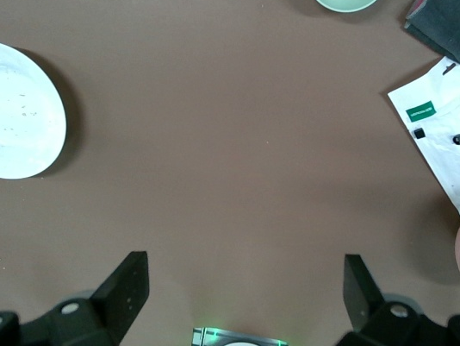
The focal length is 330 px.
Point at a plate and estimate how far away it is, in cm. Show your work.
Pixel: (28, 109)
Endpoints: (29, 59), (29, 176)
Size in pixels = 176 - 59 = 117 px
Real size ≈ 19.7 cm
Distance = focal length * real size / size in pixels = 330 * 19.7 / 117 = 55.6 cm
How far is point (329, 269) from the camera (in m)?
0.629
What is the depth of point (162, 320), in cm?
67.5
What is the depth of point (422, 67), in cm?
52.1
